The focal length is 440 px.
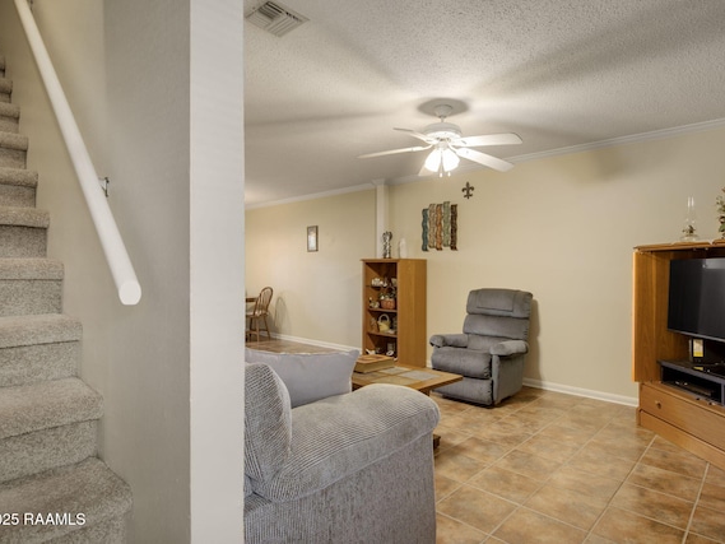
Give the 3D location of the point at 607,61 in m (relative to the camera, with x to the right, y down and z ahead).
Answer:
(1.44, -1.24, 2.51)

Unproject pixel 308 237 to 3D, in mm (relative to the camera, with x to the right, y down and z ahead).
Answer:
(-851, -552, 7004)

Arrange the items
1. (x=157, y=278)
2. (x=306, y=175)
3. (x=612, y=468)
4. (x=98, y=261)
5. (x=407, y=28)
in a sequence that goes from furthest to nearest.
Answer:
(x=306, y=175) > (x=612, y=468) > (x=407, y=28) > (x=98, y=261) > (x=157, y=278)

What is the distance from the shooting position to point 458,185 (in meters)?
5.14

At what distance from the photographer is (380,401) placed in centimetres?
165

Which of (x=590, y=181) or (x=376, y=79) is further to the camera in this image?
(x=590, y=181)

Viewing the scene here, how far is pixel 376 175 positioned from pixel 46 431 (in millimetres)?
4753

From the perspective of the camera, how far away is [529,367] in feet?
15.0

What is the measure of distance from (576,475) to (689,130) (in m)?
2.97

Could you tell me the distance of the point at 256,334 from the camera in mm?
7236

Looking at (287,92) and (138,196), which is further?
(287,92)

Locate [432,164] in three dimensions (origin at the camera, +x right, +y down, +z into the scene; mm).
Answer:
(536, -817, 3299)

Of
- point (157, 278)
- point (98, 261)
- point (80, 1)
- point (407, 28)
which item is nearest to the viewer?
point (157, 278)

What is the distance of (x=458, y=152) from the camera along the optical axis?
10.9ft

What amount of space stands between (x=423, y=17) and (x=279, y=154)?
2.82m

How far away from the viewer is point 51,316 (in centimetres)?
164

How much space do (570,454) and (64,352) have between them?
9.52 ft

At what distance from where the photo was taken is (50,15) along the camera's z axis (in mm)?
1979

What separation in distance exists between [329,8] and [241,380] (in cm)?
185

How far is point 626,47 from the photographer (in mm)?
2345

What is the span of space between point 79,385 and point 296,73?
2124 millimetres

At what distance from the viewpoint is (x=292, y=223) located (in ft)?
23.9

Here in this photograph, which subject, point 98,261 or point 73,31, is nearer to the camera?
point 98,261
